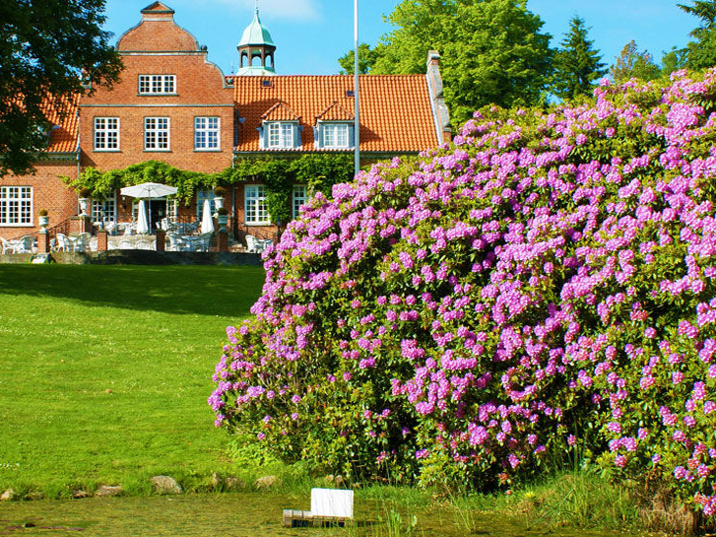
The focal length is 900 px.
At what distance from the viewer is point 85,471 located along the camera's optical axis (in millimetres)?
7919

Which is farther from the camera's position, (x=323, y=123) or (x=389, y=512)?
(x=323, y=123)

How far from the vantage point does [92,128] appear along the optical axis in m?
42.8

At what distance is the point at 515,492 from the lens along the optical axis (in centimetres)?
641

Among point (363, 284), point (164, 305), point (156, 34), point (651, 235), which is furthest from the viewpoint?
point (156, 34)

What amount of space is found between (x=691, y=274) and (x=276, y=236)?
31.7 m

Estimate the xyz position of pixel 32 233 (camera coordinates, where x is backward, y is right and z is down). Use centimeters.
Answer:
(-4257, -1559, -170)

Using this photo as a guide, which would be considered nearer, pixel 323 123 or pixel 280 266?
pixel 280 266

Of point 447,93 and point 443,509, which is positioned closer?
point 443,509

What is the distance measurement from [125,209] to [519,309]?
38888 mm

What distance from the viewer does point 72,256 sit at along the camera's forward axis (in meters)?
30.8

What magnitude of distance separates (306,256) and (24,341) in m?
8.53

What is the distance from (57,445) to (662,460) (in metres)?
5.81

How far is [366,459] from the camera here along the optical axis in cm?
716

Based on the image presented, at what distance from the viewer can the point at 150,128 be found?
42956 mm

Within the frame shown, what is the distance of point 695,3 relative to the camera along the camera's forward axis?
45293 mm

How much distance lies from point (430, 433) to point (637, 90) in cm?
290

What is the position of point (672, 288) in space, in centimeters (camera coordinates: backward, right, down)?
(-529, 181, 11)

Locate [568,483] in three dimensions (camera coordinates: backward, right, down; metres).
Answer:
(-6.13, 1.41, 1.44)

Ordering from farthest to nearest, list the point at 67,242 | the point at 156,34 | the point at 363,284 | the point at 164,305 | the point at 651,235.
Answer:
the point at 156,34, the point at 67,242, the point at 164,305, the point at 363,284, the point at 651,235

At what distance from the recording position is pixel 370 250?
7.17 metres

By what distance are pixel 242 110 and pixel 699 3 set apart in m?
23.2

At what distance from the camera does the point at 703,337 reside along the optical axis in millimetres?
5246
